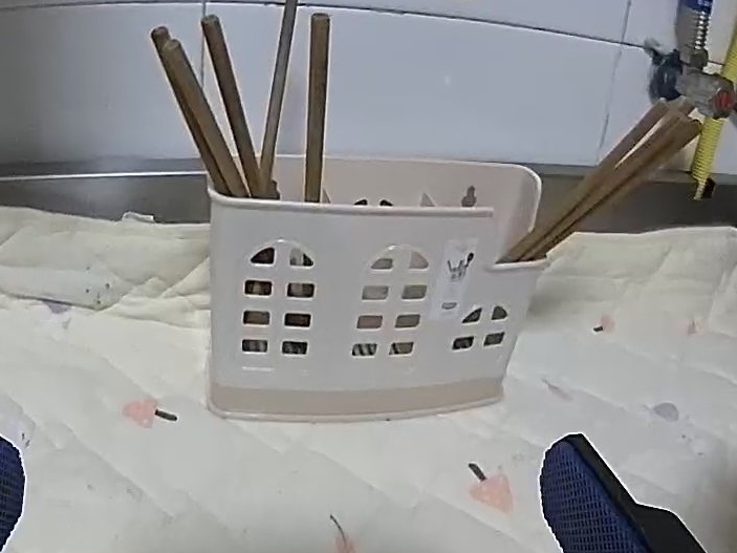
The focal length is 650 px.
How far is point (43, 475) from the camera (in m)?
0.319
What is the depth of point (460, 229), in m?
0.328
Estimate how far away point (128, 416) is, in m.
0.368
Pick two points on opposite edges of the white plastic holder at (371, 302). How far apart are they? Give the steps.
True size: about 15.5 cm
Opposite edges: (375, 418), (379, 159)
Size in the image = sqrt((379 - 375)^2 + (418 - 159)^2) = 259 px
